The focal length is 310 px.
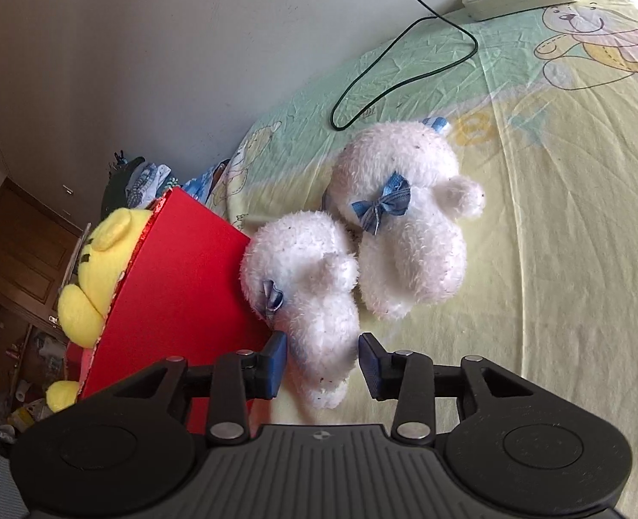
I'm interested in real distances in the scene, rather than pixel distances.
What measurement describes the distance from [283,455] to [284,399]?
166 millimetres

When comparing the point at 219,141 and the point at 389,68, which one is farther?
the point at 219,141

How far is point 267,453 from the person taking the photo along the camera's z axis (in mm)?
50

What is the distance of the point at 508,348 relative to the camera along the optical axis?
129mm

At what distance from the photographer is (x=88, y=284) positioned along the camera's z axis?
0.165m

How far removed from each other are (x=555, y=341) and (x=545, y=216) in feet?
0.234

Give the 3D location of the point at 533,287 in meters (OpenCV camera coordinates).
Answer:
(0.107, 0.014, 0.133)

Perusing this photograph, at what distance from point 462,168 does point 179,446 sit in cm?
22.4

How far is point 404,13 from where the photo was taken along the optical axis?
0.376 meters

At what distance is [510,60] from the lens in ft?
0.709

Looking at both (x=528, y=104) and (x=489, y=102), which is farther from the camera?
(x=489, y=102)

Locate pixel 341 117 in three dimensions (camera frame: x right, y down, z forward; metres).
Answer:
(0.028, -0.182, 0.380)

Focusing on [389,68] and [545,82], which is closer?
[545,82]

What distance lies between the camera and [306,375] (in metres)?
0.146

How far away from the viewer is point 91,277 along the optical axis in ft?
0.546

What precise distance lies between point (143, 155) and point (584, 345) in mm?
1173

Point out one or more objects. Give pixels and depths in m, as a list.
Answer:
- yellow plush toy (100, 256): 0.170 m
- red box (173, 281): 0.196 m

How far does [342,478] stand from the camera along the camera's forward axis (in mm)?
44
